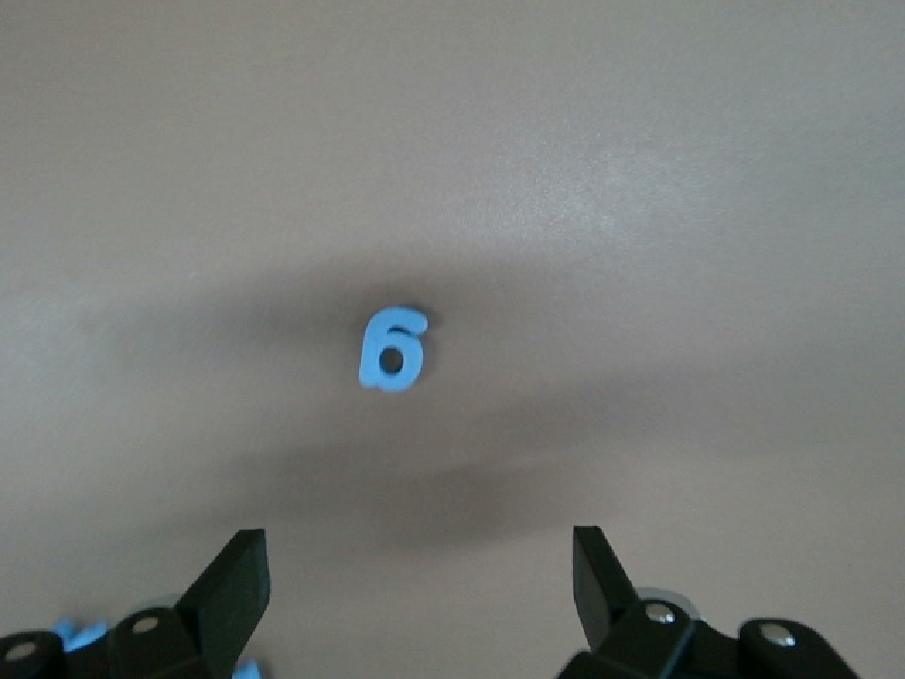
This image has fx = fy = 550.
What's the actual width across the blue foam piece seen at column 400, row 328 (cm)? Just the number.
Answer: 2.3
